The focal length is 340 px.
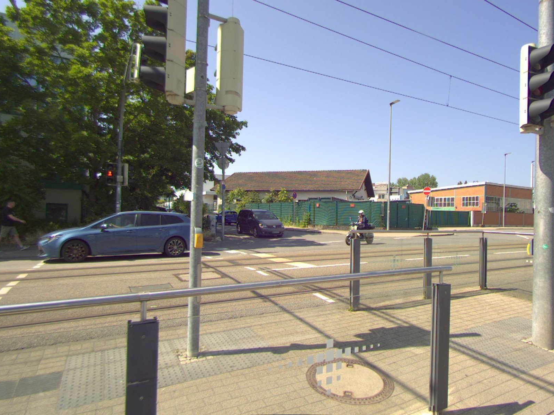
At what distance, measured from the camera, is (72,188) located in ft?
63.1

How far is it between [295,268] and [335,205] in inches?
746

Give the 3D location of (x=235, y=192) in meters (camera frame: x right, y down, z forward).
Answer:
(-5.46, -1.88, 45.64)

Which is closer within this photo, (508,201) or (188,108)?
(188,108)

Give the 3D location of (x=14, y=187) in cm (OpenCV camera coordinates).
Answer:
(-940, -70, 1265)

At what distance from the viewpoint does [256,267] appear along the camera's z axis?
7713 mm

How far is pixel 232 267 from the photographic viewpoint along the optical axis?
7712mm

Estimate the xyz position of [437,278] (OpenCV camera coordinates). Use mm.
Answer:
(3262, 1380, 6765)

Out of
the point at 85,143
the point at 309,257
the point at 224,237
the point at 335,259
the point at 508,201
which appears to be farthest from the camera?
the point at 508,201

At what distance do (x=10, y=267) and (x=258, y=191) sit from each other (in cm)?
3945

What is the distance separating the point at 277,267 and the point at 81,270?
13.7 ft

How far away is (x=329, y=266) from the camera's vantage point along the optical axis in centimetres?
793

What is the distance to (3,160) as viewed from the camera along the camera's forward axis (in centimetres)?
1246

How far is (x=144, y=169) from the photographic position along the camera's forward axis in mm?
19329

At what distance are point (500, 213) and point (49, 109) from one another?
4869 cm

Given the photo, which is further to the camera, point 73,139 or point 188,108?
point 73,139

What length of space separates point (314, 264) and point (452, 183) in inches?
1881

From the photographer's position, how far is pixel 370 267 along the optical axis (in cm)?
805

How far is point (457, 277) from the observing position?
669 centimetres

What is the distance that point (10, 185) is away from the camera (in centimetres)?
1275

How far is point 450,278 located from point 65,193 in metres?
19.5

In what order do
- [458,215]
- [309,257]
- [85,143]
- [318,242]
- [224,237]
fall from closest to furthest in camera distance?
[309,257] → [85,143] → [318,242] → [224,237] → [458,215]

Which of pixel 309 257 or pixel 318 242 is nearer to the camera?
pixel 309 257
